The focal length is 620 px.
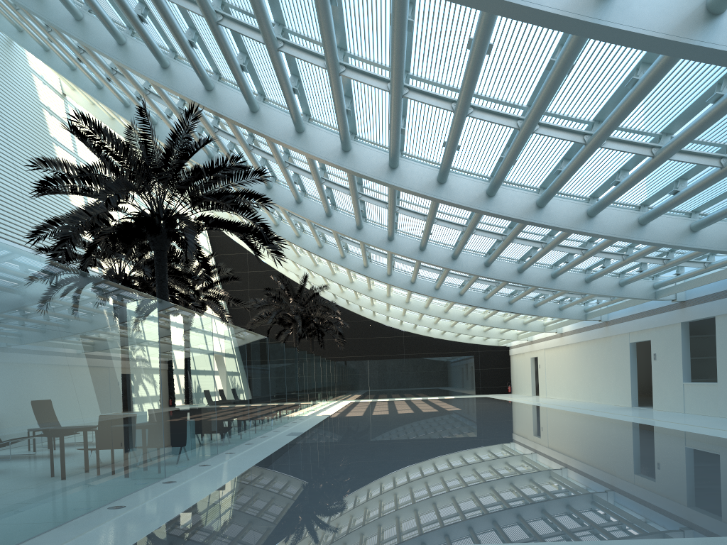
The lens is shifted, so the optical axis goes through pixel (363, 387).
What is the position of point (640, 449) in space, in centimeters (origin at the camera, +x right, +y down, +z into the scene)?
(472, 106, 1054)

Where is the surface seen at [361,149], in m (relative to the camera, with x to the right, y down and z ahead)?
(-0.03, -4.51, 11.72)

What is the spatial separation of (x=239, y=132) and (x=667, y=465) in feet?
36.5

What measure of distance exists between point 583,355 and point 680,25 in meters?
22.4

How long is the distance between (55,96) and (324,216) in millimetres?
13328

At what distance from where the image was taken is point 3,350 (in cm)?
533

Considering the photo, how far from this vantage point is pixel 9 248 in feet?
18.0

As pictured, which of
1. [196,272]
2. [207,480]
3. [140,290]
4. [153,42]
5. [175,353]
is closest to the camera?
[207,480]

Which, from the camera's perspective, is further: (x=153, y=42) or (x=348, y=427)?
(x=348, y=427)

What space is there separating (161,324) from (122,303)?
1.35m

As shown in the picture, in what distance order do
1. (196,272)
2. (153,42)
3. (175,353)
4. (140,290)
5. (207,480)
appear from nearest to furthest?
(207,480) → (175,353) → (153,42) → (140,290) → (196,272)

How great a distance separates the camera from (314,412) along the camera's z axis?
26926 mm

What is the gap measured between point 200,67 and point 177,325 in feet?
15.8

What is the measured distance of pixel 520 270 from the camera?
1737 cm

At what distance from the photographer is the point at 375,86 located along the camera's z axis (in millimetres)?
8799

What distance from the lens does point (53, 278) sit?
6.20 metres

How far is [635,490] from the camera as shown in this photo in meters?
7.02

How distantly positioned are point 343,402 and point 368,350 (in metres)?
4.81

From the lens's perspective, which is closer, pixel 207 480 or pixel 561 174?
pixel 207 480

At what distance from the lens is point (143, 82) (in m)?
15.5

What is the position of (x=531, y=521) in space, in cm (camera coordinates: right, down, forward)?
(155, 124, 571)

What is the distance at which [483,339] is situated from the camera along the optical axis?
41.9m
